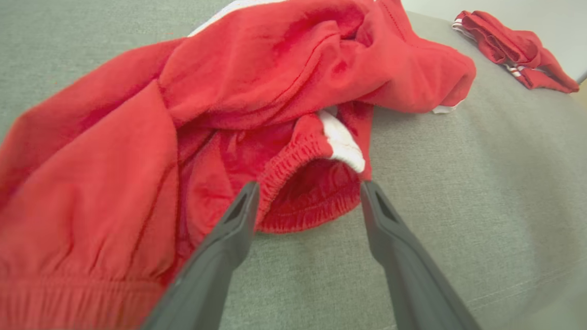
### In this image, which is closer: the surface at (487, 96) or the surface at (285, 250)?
the surface at (285, 250)

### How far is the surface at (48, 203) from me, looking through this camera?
93 mm

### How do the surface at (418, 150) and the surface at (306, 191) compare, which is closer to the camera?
the surface at (306, 191)

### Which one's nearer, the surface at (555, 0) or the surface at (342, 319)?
the surface at (342, 319)

